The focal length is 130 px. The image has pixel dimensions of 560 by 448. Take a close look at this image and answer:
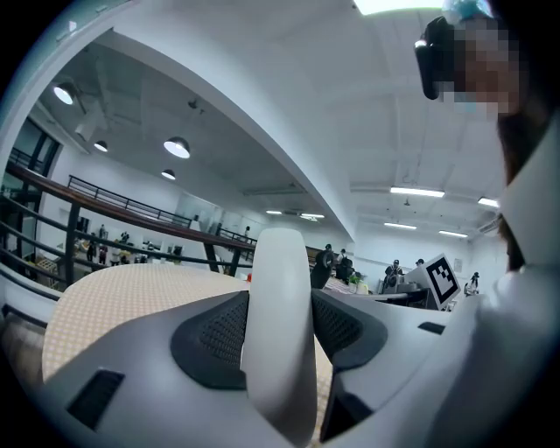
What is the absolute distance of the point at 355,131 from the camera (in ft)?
7.271

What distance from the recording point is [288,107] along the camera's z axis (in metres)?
1.489

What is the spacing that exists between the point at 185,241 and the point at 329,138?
6.516 m

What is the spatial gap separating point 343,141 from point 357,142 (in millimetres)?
321

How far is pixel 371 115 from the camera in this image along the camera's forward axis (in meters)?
1.723

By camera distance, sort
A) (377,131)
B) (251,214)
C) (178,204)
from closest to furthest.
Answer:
(377,131) → (178,204) → (251,214)

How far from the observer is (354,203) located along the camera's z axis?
15.952ft

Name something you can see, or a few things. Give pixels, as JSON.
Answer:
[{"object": "handset", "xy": [280, 350]}]

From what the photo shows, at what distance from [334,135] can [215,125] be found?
9.249 feet

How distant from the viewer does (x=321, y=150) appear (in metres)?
2.295

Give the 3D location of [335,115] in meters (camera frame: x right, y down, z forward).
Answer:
(1.099, -2.168, 2.038)

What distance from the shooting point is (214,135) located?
2.891 m

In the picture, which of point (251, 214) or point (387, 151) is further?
point (251, 214)

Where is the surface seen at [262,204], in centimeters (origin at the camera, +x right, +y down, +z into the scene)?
(-88.3, -110.6, 691.8)

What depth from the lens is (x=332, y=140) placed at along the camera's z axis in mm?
2551

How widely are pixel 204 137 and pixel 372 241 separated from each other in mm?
7483

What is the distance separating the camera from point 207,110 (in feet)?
6.894

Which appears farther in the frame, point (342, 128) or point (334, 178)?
point (334, 178)
